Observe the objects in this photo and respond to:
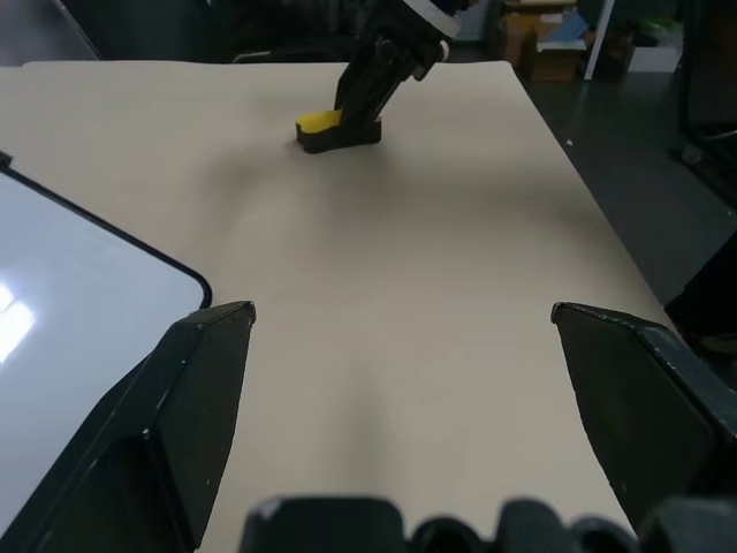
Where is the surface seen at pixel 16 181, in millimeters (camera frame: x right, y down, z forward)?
(-159, -44, 203)

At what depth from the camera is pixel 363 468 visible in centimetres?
19.2

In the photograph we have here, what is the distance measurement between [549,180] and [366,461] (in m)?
0.277

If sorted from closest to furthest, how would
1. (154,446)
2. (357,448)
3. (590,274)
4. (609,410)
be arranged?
(154,446) < (609,410) < (357,448) < (590,274)

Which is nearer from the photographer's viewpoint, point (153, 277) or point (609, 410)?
point (609, 410)

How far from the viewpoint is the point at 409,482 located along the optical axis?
187 mm

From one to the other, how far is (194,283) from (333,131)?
201 millimetres

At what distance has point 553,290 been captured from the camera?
10.71 inches

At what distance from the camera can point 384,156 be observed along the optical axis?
0.389m

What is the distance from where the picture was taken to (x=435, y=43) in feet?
1.052

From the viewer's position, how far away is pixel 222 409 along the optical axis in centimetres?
8.1

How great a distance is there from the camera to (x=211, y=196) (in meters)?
0.336

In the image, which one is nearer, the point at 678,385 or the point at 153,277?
the point at 678,385

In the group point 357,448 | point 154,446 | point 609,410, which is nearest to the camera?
point 154,446

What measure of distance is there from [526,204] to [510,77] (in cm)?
27.1

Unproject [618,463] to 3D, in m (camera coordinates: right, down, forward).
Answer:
(0.043, 0.032, 0.076)

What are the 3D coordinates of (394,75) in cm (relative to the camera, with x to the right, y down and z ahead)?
(2.0, -15.3, 34.1)

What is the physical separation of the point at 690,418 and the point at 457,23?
1.047 ft

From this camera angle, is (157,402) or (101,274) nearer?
(157,402)

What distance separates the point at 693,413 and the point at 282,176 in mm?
332

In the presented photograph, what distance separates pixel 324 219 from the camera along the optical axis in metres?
0.317

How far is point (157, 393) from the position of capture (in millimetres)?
62
